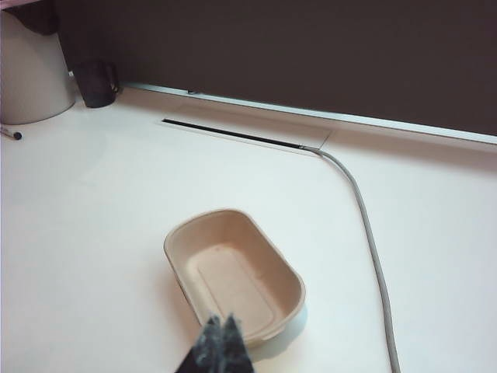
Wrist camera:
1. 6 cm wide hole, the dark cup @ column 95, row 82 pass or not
No.
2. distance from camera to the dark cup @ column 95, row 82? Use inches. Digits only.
33.7
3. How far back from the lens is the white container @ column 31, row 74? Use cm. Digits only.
79.2
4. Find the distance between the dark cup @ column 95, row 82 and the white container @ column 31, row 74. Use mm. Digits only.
133
